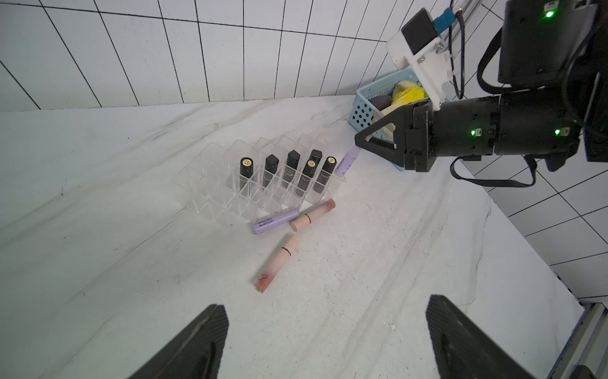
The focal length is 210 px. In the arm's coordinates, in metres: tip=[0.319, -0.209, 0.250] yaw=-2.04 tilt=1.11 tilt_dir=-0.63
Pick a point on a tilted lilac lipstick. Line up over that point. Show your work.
Tilted lilac lipstick: pixel (346, 161)
Spot straight below the gripper: (261, 337)
Error right in the picture: about 0.072 m
Error up in the picture: about 0.179 m
Picture right, in the arm's axes = (cos(yaw), sin(yaw)) = (cos(-2.04), sin(-2.04)) = (-0.452, -0.892)
Picture up, in the arm's axes = (-sin(yaw), cos(yaw)) = (0.892, -0.452)
Move = error right * picture right + error up * picture up = 0.072 * (-0.452, -0.892) + 0.179 * (0.892, -0.452) = (0.127, -0.145) m
Target = tip + move = (0.319, -0.209) + (0.127, -0.145) = (0.446, -0.354) m
Distance to move = sqrt(0.127^2 + (-0.145)^2) = 0.193 m
Lined up before moving (within 0.02 m)? 0.193 >= 0.02, so no
